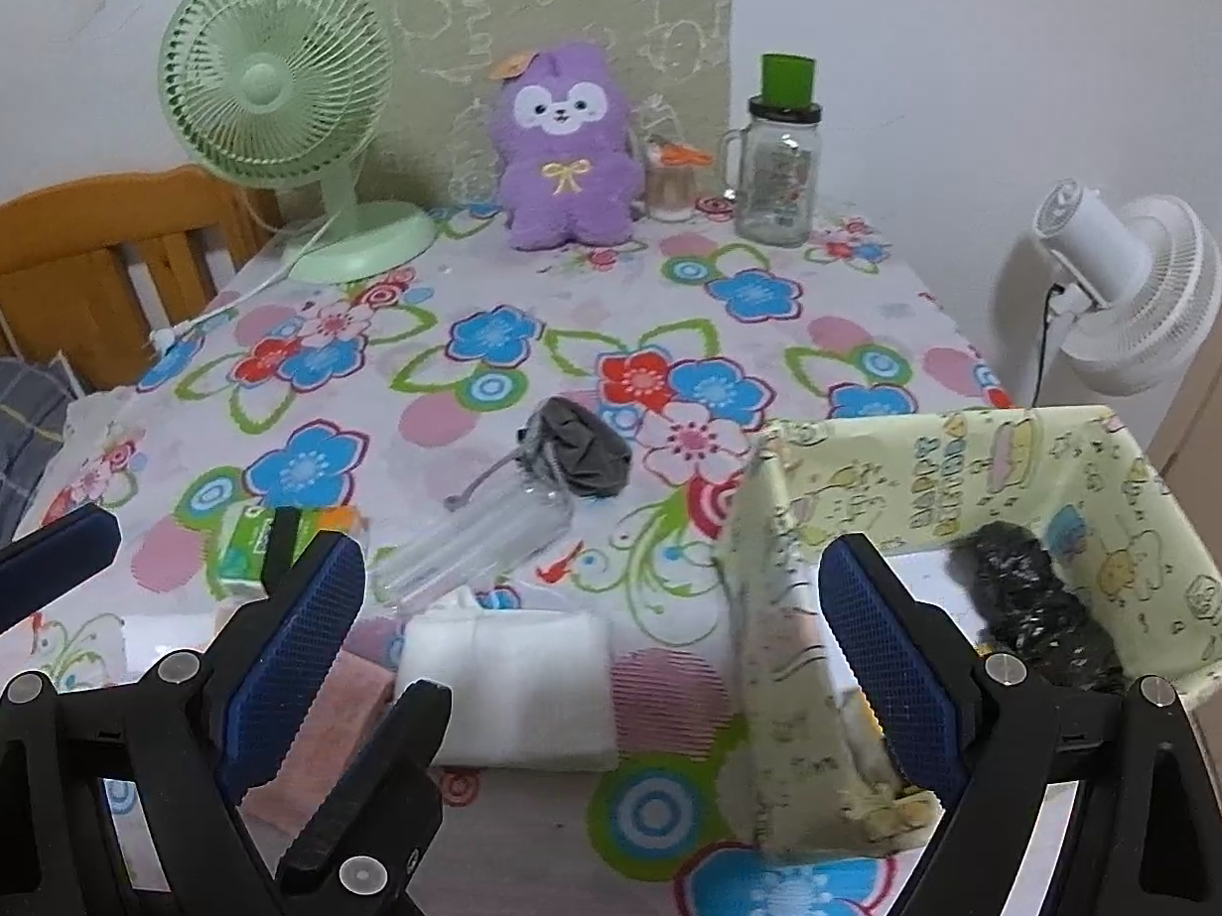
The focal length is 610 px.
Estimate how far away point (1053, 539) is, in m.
0.249
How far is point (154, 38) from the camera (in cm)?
54.2
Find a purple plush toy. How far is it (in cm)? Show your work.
Pixel: (570, 183)
Edges: (500, 155), (627, 139)
Apparent size = √((627 - 500)² + (155 - 139)²) = 128 px
True size ≈ 12.5 cm
Depth = focal length · true size / apparent size = 610 · 12.5 / 128 = 59.6 cm
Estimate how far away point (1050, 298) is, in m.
0.614
